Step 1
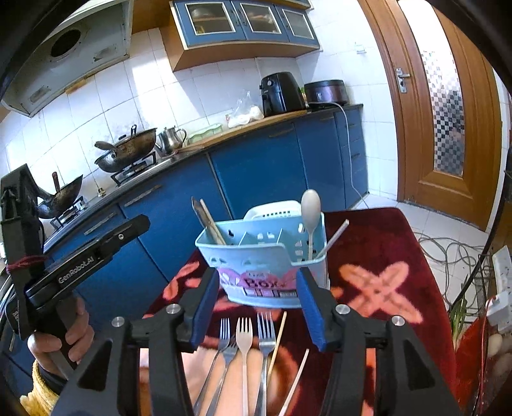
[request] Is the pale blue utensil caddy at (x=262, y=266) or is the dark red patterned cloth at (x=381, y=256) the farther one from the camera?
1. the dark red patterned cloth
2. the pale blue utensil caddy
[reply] 1
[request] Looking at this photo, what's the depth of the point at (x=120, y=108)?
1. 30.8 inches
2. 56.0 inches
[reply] 1
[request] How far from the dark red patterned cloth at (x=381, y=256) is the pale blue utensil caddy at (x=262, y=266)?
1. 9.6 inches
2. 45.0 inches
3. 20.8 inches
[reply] 1
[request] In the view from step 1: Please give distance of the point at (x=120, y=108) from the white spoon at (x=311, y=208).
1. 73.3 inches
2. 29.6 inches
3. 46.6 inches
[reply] 3
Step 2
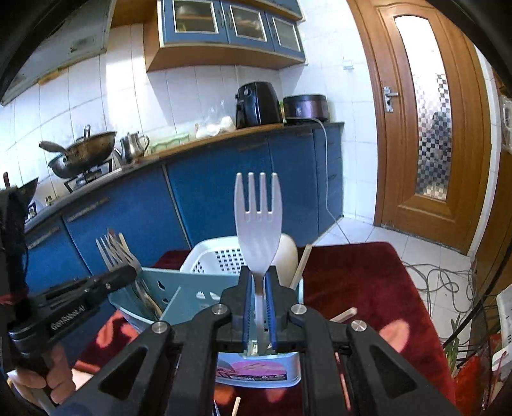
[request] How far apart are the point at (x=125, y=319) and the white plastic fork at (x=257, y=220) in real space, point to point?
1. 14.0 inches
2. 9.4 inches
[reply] 1
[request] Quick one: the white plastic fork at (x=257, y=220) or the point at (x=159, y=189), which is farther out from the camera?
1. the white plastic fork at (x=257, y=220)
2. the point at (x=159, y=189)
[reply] 2
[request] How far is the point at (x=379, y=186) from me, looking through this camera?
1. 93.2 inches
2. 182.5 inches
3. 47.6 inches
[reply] 3
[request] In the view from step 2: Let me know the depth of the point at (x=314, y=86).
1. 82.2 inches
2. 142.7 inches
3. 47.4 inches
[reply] 3
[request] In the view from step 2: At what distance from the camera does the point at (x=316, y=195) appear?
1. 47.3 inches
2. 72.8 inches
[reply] 1
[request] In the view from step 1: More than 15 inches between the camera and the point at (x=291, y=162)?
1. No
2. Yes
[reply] 2
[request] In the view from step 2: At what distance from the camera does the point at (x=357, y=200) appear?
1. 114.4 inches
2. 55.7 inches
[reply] 2
